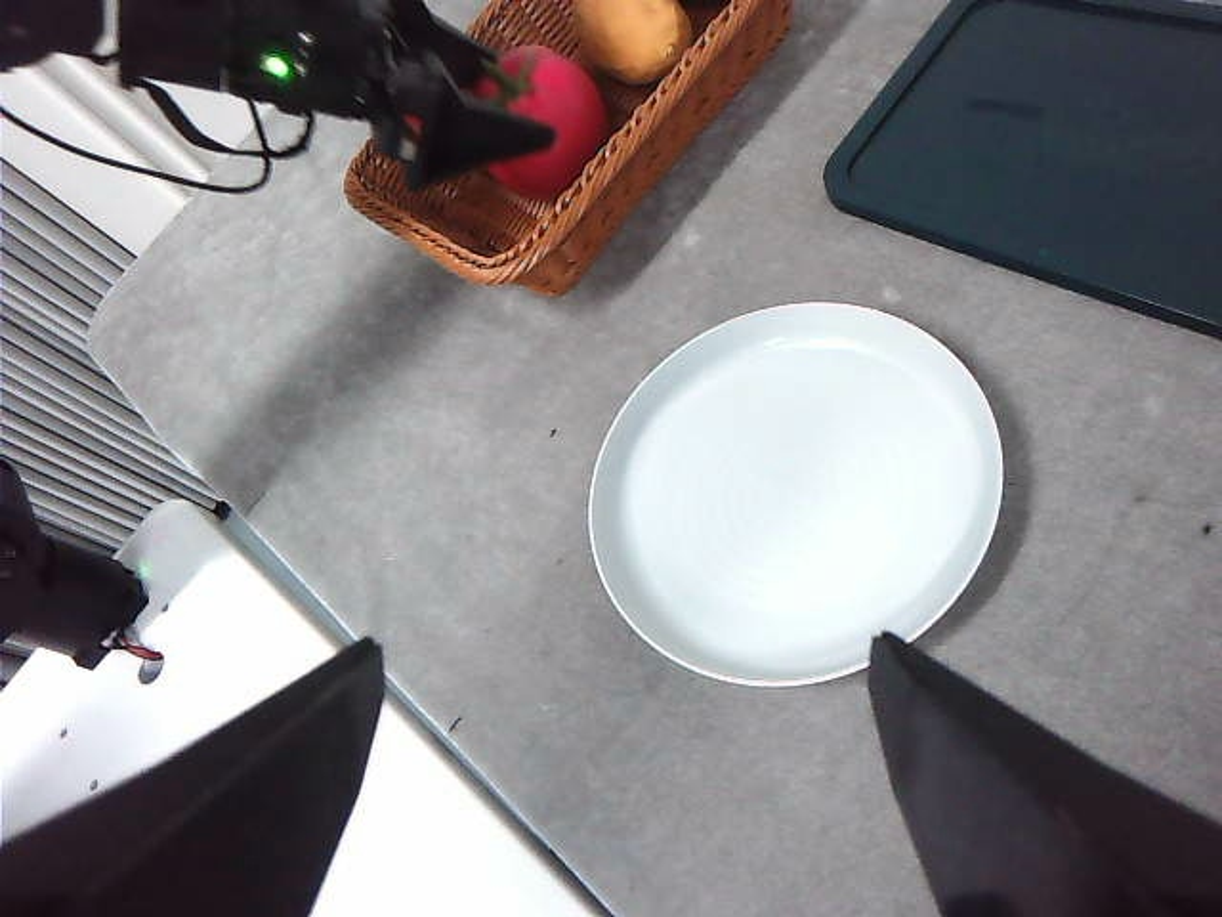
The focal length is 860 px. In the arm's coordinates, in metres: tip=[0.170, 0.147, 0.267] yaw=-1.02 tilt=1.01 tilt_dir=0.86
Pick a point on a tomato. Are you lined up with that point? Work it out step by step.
Tomato: pixel (556, 119)
Where the gripper would land if it went straight down: (921, 872)
Offset right in the image ≈ -0.118 m
Offset up in the image ≈ 0.375 m
Image right, in the arm's axes = (cos(yaw), sin(yaw)) = (cos(-1.02), sin(-1.02)) = (0.523, -0.852)
Image up, in the arm's axes = (-sin(yaw), cos(yaw)) = (0.852, 0.523)
Move = offset right · image right + offset up · image up = -0.118 · (0.523, -0.852) + 0.375 · (0.852, 0.523) = (0.258, 0.297) m
Goal = tip + move = (0.170, 0.147) + (0.258, 0.297) = (0.428, 0.444) m
Length of the move = √(0.258² + 0.297²) = 0.393 m
Lined up (within 0.02 m)? 0.393 ≥ 0.02, so no
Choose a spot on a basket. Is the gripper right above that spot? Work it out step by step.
Basket: pixel (556, 230)
Where the gripper would land if it went straight down: (921, 872)
Offset right in the image ≈ -0.121 m
Offset up in the image ≈ 0.302 m
Image right, in the arm's axes = (cos(yaw), sin(yaw)) = (cos(-1.02), sin(-1.02)) = (0.523, -0.852)
Image up, in the arm's axes = (-sin(yaw), cos(yaw)) = (0.852, 0.523)
Move = offset right · image right + offset up · image up = -0.121 · (0.523, -0.852) + 0.302 · (0.852, 0.523) = (0.194, 0.261) m
Goal = tip + move = (0.170, 0.147) + (0.194, 0.261) = (0.364, 0.408) m
Length of the move = √(0.194² + 0.261²) = 0.325 m
Lined up (within 0.02 m)? 0.325 ≥ 0.02, so no
